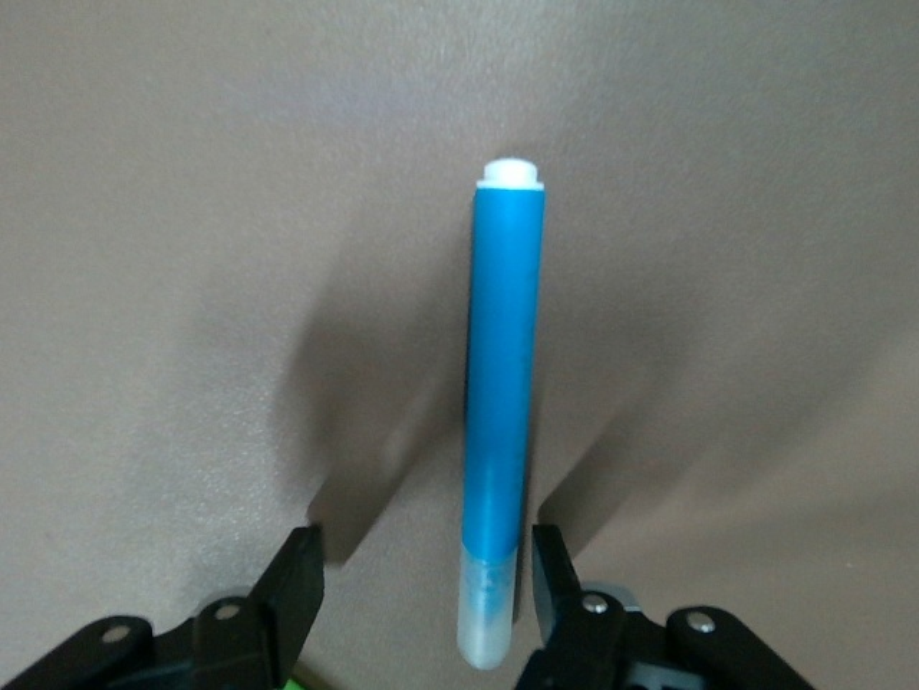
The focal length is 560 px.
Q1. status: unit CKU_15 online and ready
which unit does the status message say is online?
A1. the status message says unit CKU_15 is online.

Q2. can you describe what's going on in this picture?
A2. a blue marker with a white end and a translucent cap lies on a plain greyish-brown surface. two black gripper fingers reach in from the bottom edge, one on each side of the marker's capped end. soft shadows spread out across the surface.

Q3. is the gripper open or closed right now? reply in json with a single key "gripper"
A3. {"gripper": "open"}

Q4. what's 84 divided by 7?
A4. 84 divided by 7 is 12.

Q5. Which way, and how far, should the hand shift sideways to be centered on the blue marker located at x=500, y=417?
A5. right by 2.0 centimeters

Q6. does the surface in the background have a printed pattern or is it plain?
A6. it's plain, with a slightly grainy look and no printed pattern.

